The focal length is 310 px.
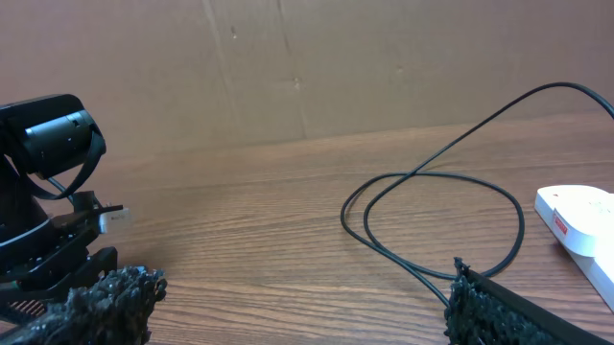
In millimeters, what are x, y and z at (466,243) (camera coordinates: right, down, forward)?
(168, 76, 321)

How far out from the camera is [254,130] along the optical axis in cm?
66.4

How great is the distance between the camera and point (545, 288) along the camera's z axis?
260 mm

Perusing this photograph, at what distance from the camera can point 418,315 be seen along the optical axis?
0.26 meters

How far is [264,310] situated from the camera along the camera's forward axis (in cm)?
30.0

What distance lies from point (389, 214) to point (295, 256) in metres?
0.13

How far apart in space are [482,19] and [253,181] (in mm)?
449

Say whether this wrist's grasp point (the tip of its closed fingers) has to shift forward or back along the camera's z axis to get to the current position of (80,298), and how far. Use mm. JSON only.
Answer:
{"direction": "back", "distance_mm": 26}

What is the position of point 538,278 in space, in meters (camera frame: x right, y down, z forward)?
(0.205, 0.094, 0.269)

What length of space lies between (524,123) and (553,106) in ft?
0.20

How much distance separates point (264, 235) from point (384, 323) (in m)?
0.19

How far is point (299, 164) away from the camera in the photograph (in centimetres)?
55.1

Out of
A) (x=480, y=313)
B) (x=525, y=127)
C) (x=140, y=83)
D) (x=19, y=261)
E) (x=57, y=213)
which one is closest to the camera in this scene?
(x=480, y=313)

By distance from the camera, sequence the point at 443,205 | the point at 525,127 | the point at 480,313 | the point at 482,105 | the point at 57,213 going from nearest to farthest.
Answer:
the point at 480,313
the point at 443,205
the point at 525,127
the point at 482,105
the point at 57,213

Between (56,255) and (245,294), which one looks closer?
(56,255)

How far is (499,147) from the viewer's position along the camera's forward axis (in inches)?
18.45

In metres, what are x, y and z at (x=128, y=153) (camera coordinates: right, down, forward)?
(-0.438, -0.043, 0.770)

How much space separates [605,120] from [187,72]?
72.8 cm

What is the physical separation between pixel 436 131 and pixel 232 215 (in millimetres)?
380

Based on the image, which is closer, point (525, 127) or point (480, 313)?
point (480, 313)

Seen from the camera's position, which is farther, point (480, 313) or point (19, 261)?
point (19, 261)

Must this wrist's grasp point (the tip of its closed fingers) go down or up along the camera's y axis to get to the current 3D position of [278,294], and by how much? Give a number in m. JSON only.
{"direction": "down", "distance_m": 0.090}

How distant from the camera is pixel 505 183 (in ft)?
1.28

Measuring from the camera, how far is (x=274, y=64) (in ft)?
1.93

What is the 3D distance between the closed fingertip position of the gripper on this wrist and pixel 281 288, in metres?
0.24

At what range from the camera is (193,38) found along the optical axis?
23.54 inches

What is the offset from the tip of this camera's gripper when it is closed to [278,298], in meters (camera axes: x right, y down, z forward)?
(-0.025, 0.093, 0.215)
